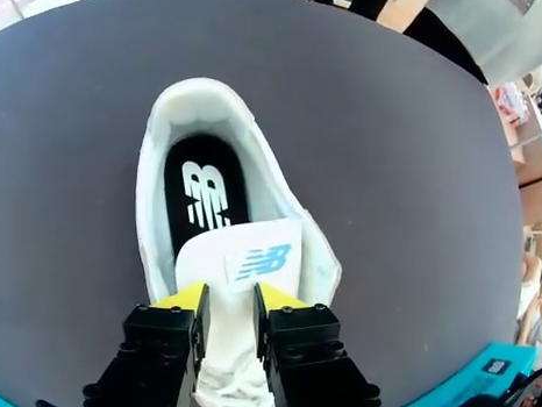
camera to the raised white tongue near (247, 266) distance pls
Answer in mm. 119 mm, roughly.
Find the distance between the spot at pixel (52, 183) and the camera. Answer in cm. Around 17.2 cm.
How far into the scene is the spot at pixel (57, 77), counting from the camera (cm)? Depth: 18.7 cm.
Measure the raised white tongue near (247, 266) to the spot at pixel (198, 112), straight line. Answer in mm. Just about 83 mm.
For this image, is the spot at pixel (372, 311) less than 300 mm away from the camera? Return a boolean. True
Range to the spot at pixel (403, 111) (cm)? 30.3 cm or so.
